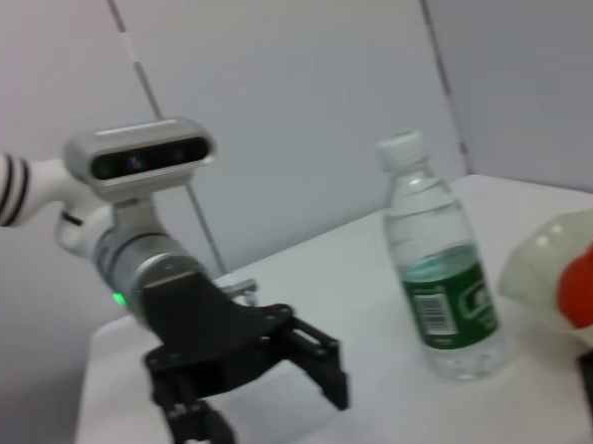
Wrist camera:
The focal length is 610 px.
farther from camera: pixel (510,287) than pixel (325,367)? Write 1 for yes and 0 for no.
1
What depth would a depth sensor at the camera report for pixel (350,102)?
about 87.5 cm
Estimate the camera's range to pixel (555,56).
about 66.5 cm
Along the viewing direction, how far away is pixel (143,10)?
about 78.8 cm
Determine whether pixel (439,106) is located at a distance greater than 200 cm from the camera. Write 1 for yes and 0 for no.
0
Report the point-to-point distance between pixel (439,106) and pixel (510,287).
about 51.7 cm
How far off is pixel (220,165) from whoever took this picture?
about 85.4 cm
